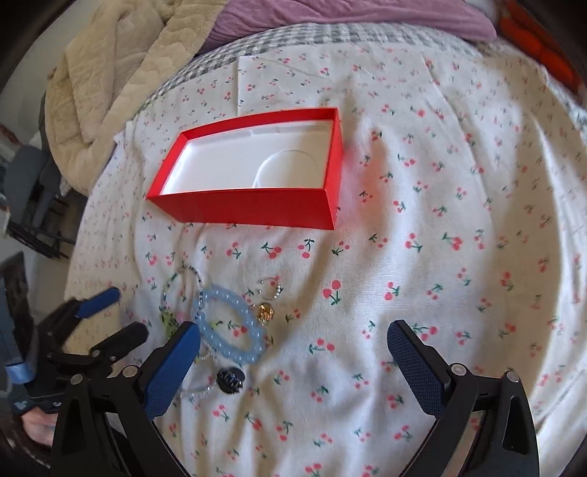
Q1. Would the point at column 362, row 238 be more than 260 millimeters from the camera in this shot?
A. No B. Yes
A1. A

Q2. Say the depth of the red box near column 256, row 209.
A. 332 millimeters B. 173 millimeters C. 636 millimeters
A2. B

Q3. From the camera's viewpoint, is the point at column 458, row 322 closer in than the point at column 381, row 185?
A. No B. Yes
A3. B

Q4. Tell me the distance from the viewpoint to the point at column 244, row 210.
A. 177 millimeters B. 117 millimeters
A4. A

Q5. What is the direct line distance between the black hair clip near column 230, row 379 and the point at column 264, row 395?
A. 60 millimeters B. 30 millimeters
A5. B

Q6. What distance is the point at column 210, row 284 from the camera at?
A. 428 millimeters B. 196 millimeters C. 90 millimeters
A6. B

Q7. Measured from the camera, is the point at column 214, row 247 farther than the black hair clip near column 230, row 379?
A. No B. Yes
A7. B

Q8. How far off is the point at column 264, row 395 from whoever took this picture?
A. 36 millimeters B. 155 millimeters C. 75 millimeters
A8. B

